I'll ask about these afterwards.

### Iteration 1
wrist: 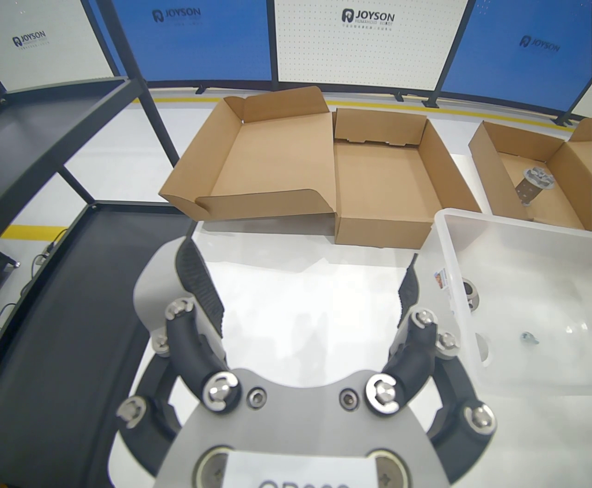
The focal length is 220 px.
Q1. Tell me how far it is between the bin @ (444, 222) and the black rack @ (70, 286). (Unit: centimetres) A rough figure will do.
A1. About 78cm.

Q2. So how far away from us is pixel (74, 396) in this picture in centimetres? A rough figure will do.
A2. 37cm from the camera.

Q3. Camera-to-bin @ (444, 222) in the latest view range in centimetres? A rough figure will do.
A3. Somewhere near 27cm.

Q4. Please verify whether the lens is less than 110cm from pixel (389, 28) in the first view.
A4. no


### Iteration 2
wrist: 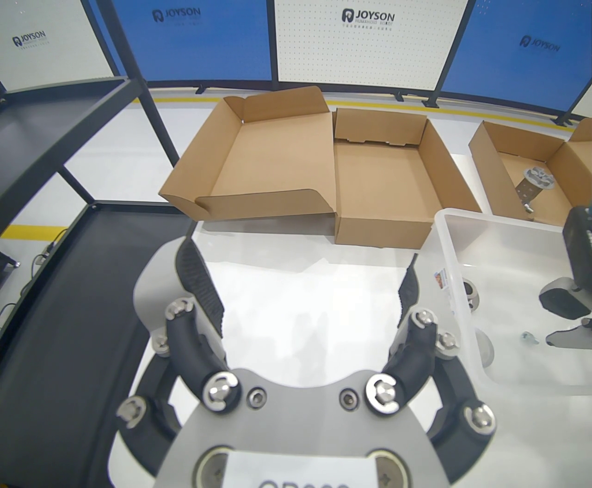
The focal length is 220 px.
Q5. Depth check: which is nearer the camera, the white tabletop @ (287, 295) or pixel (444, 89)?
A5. The white tabletop @ (287, 295) is nearer the lens.

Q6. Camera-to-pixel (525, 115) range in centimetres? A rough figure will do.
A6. Around 182cm.

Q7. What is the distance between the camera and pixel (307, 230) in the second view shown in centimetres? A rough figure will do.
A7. 37cm, roughly.

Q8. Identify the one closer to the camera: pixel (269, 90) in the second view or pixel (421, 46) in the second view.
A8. It's pixel (421, 46) in the second view.


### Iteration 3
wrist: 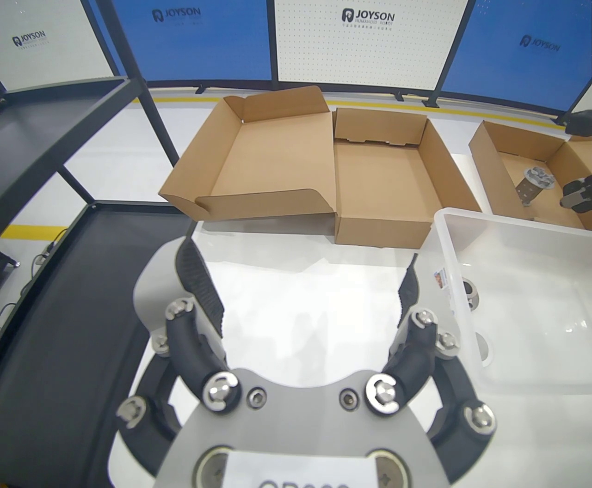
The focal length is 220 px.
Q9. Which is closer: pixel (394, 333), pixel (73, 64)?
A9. Should be pixel (394, 333).

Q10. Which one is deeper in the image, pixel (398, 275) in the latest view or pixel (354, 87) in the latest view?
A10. Pixel (354, 87) in the latest view is more distant.

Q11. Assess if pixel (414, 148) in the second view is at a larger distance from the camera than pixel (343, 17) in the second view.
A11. no

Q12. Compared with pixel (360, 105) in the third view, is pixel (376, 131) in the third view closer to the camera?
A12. yes

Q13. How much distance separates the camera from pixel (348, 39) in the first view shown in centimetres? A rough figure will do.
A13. 155cm or so.

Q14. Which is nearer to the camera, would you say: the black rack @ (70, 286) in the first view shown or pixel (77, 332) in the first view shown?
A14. Pixel (77, 332) in the first view shown.

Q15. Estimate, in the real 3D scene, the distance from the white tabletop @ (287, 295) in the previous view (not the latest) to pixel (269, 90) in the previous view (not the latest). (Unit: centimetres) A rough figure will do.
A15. It's about 215cm.

